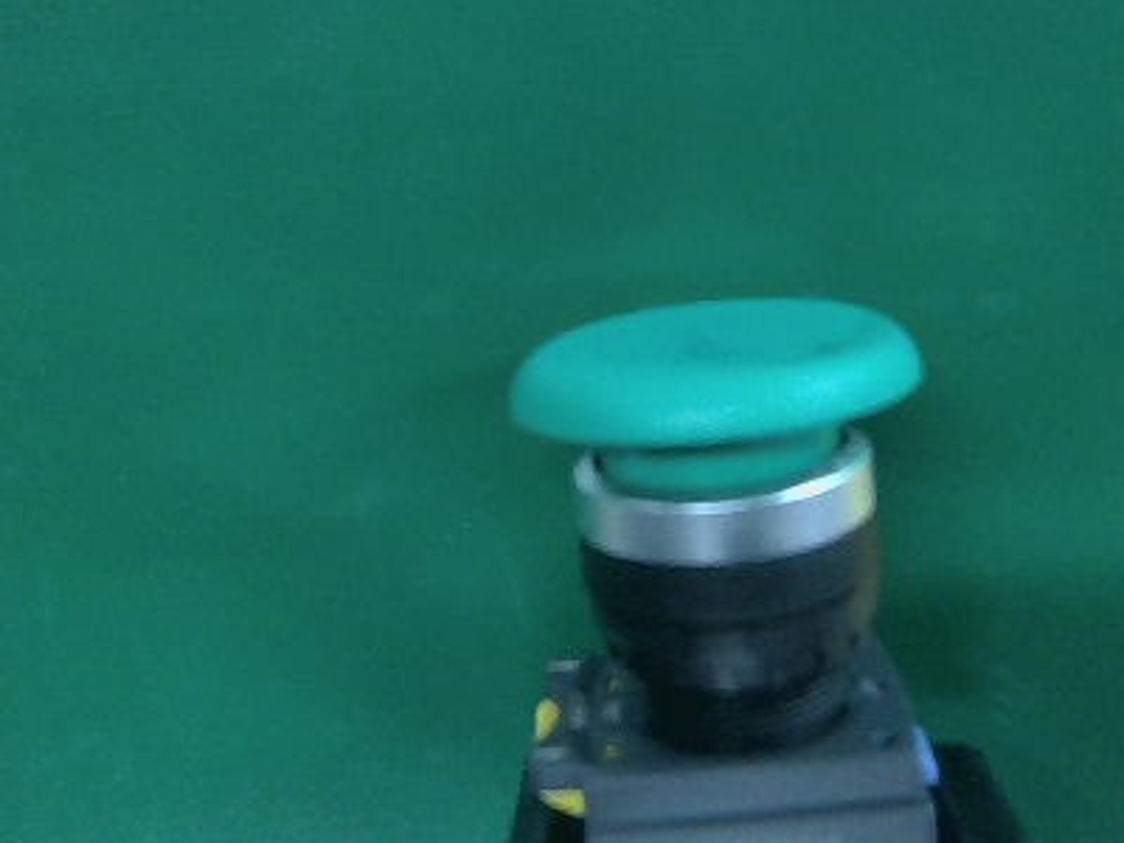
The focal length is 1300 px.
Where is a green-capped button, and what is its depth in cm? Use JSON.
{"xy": [698, 397], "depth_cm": 12.7}
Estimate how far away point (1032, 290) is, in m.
0.163
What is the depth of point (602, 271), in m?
0.157
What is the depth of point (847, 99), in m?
0.156
